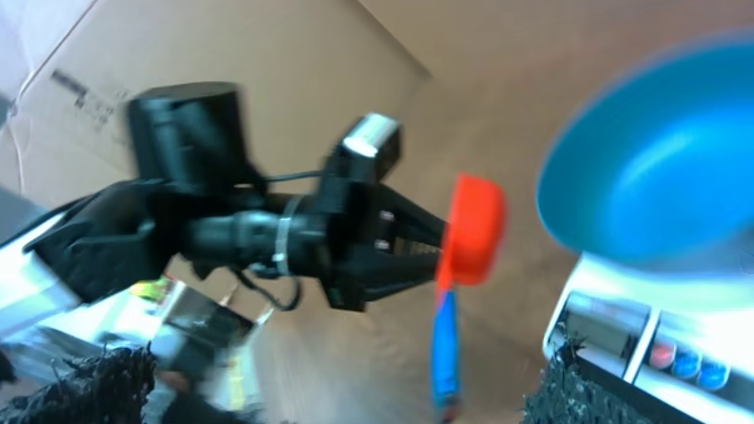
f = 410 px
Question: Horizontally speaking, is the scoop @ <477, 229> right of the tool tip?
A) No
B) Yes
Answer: B)

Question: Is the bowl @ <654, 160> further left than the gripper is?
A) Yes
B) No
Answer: B)

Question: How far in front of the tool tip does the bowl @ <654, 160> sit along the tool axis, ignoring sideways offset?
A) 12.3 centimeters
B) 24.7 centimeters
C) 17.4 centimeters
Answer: B)

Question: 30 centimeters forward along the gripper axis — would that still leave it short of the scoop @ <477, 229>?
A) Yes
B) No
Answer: B)

